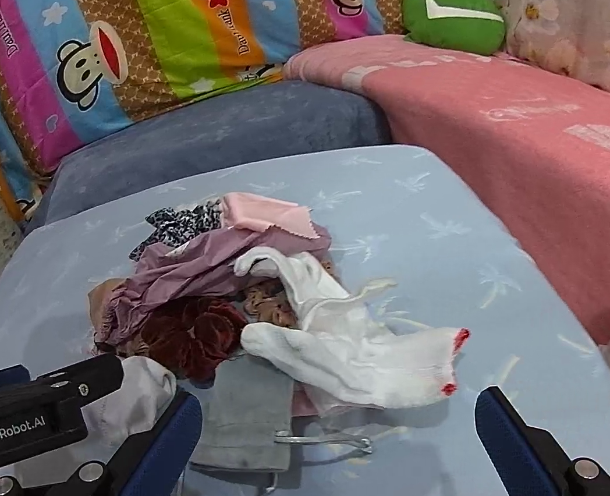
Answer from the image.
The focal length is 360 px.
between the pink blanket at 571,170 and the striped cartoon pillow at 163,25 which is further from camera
the striped cartoon pillow
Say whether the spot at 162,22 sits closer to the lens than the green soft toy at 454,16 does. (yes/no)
yes
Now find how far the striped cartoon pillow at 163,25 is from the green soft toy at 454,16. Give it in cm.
87.4 cm
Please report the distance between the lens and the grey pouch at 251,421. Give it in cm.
16.4 cm
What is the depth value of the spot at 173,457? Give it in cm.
8.2 cm
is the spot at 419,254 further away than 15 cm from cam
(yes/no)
yes
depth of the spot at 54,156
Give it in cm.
77.0 cm
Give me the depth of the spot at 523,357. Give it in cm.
20.1 cm
